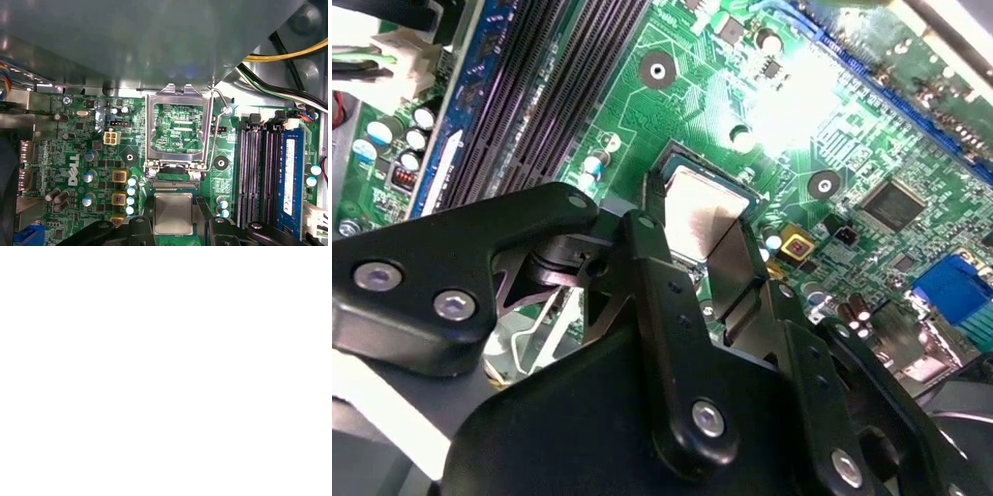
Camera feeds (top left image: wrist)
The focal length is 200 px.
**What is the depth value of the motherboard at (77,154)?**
170 millimetres.

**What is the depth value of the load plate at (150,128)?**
152 millimetres.

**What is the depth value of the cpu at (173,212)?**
159 millimetres.

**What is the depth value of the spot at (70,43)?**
87 millimetres.

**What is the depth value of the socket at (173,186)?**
162 millimetres.

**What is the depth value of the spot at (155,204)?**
158 millimetres.

